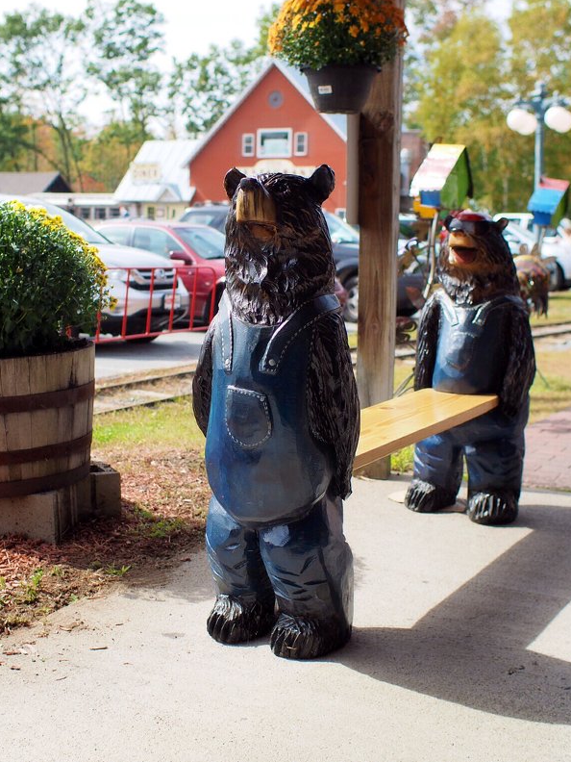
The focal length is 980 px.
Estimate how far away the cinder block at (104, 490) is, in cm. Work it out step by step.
Edge pixels: (105, 463), (106, 519)
Physical size ≈ 27.5 cm
Size in pixels = √((106 - 105)² + (519 - 463)²) = 56 px
Depth = focal length · physical size / size in pixels = 980 · 27.5 / 56 = 481.2 cm
